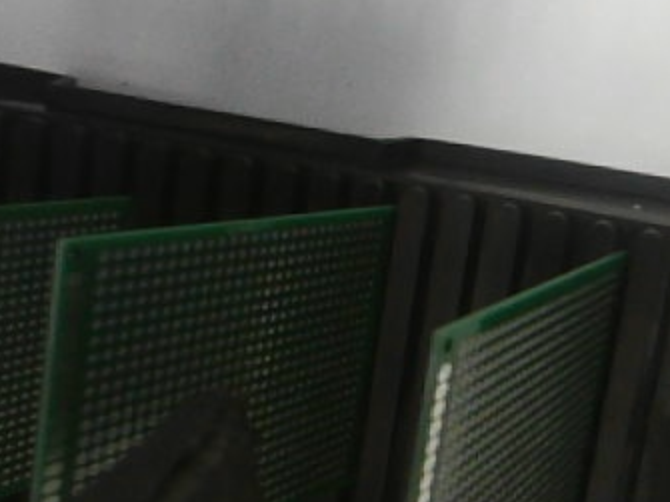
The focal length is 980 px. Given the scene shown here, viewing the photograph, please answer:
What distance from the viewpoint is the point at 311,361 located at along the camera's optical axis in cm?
19.5

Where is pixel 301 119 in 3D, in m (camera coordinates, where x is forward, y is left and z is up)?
(0.241, 0.008, 0.032)

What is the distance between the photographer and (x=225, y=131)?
0.22 metres

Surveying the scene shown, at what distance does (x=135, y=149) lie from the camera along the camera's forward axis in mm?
215

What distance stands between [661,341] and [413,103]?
0.08 m

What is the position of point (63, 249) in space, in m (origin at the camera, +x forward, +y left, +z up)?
(0.141, 0.037, 0.000)

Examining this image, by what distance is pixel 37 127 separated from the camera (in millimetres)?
220

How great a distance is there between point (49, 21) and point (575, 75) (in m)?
0.13

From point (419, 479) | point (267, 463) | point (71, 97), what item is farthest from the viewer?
point (71, 97)

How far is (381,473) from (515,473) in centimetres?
5.3

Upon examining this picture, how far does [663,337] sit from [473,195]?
0.05 meters

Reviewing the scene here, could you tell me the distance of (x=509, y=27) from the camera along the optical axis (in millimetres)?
226

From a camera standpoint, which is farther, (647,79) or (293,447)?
(647,79)

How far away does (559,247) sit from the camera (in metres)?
0.19

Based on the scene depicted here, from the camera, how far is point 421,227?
200 millimetres

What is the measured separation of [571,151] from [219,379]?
101 millimetres

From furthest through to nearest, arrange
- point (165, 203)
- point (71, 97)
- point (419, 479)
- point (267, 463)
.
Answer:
1. point (71, 97)
2. point (165, 203)
3. point (267, 463)
4. point (419, 479)

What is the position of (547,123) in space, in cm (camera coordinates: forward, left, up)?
(22.5, -5.0, 3.0)

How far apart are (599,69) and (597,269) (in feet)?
0.21

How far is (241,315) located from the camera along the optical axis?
6.87 inches

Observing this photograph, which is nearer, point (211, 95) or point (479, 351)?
point (479, 351)

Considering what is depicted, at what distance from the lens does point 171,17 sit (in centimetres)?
24.8

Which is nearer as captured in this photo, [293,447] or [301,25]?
[293,447]
